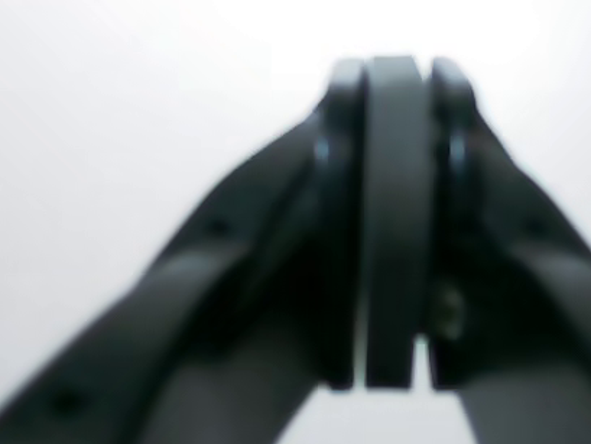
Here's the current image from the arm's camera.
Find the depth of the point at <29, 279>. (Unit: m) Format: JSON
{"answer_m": 0.268}
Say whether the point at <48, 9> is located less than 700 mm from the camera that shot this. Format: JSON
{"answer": true}
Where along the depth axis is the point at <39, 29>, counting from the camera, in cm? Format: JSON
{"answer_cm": 27.6}
